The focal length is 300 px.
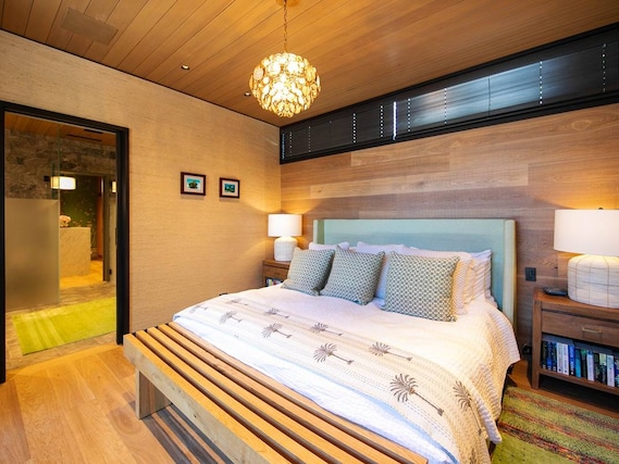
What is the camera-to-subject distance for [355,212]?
3563 mm

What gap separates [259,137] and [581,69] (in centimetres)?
321

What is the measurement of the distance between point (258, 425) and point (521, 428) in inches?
65.3

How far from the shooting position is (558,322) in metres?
2.11

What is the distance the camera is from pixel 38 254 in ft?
12.6

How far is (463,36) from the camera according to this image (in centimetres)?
224

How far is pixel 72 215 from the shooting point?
6.58 metres

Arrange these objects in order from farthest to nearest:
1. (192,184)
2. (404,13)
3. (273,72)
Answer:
(192,184), (404,13), (273,72)

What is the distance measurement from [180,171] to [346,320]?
2.43 meters

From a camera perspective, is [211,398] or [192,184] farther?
[192,184]

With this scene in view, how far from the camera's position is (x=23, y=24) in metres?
2.10

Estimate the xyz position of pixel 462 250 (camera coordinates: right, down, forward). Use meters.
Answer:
(1.36, 0.16, 2.72)

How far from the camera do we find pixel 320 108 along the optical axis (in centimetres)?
358

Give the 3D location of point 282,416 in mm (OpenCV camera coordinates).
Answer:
(-110, 725, 1171)

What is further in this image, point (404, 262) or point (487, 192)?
point (487, 192)

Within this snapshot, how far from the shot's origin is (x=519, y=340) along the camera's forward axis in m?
2.57

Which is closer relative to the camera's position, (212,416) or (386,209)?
(212,416)

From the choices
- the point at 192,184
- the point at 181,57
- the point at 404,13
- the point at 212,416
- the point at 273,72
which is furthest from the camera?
the point at 192,184

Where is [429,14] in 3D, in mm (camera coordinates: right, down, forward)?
(788, -1444, 2010)

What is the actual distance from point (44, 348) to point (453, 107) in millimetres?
4480

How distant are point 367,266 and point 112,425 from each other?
1979 mm

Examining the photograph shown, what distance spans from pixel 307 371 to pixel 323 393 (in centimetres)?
13

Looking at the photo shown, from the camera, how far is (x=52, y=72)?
2.40 metres
